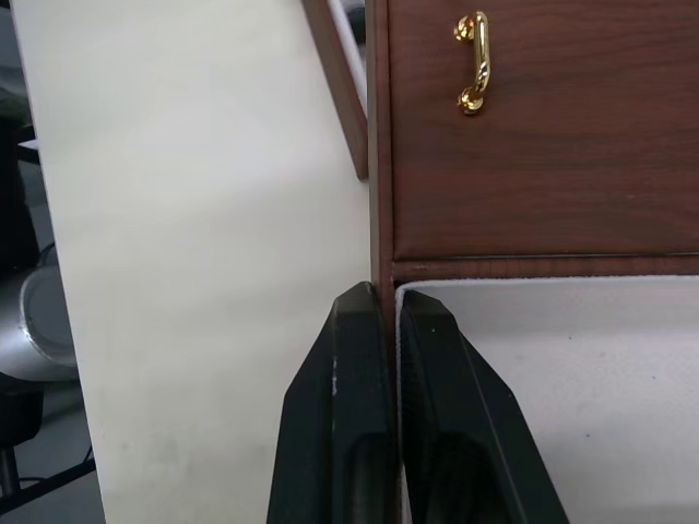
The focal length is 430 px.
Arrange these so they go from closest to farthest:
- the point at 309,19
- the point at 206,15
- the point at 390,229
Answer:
the point at 390,229 < the point at 309,19 < the point at 206,15

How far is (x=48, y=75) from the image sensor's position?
0.220 m

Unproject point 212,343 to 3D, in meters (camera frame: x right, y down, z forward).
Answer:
(-0.063, 0.038, 0.199)

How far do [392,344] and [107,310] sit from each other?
0.171 m

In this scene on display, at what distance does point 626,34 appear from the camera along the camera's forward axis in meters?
0.092

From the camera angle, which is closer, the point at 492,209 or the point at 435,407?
the point at 435,407

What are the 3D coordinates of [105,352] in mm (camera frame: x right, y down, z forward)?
(-114, 42, 199)

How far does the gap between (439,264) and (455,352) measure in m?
0.018

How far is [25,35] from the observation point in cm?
22.3

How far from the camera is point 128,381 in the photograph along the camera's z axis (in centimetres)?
19.7

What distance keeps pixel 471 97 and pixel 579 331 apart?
64mm

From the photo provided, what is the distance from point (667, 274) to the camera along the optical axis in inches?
3.37

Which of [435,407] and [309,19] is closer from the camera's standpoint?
[435,407]

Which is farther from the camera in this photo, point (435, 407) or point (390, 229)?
point (390, 229)

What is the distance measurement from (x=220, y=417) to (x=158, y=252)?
3.28 inches

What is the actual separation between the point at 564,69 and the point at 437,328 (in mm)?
62

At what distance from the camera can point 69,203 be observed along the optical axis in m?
0.210

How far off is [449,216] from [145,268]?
16.8 cm

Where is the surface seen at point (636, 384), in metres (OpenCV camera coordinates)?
(0.072, 0.031, 0.105)

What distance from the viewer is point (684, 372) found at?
106mm

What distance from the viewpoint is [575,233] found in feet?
0.282

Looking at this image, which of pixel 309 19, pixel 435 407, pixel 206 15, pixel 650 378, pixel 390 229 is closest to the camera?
pixel 435 407

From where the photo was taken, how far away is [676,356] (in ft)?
0.352
